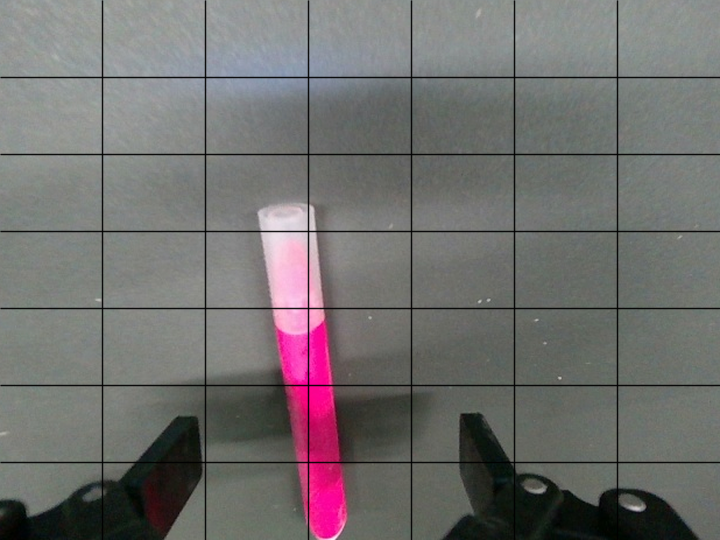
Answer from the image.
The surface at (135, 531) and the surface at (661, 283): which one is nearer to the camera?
The surface at (135, 531)

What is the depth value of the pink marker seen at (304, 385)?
14.7 centimeters

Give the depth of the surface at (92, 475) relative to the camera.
16.9 centimeters

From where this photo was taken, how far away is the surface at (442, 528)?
19.6 centimeters

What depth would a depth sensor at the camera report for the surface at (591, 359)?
16.3 centimeters

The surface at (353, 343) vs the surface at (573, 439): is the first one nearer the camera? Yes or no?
Yes

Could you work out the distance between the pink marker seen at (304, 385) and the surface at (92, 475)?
9.5 centimeters

